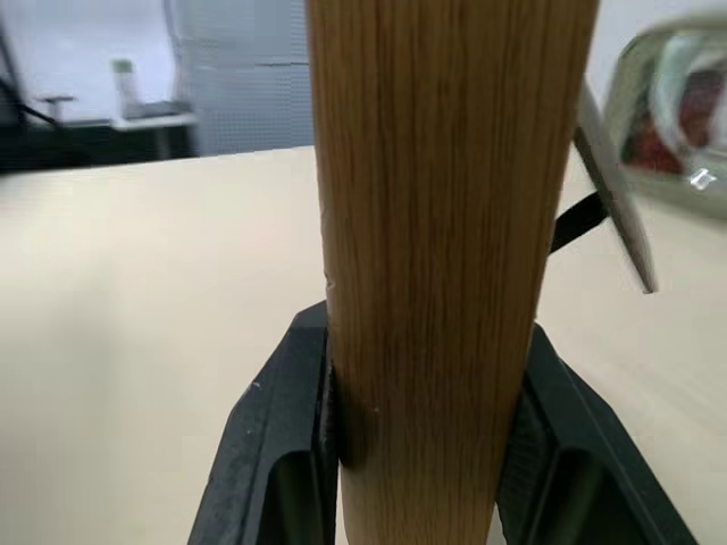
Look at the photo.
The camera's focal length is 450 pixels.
Check the photo: how much farther is the surface at 670,30 than the surface at 523,469? Use centimeters. Leave out the unit.
33.5
Please tell me the depth of the surface at 403,408 as seen from the camera. Use centimeters. Leave out the unit.
6.6
how far away is the surface at 504,472 from the camera in this shot
Use centimeters. Leave out the unit.
7.2
How far away from the viewer does the surface at 483,336 sit? Use centimeters. Leave out the unit.
6.1
Tell me the distance between the camera and the surface at 428,334. Use centimeters. Leave out the unit.
6.0
Is the surface at 688,50 more than 60 centimeters from where the picture was taken? True or false?
False.
Kindly provide the distance between the surface at 403,408 and the surface at 688,50. Use centimeters. Leave out the unit.
49.1
